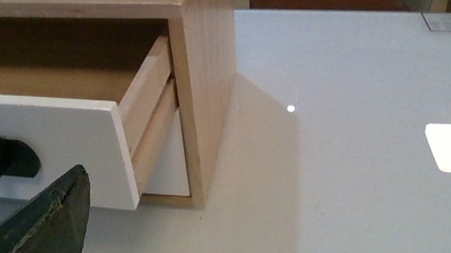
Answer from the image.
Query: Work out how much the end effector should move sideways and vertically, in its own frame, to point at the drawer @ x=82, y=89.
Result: left 5.6 inches / down 5.1 inches
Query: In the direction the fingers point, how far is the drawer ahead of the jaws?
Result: 10.2 inches
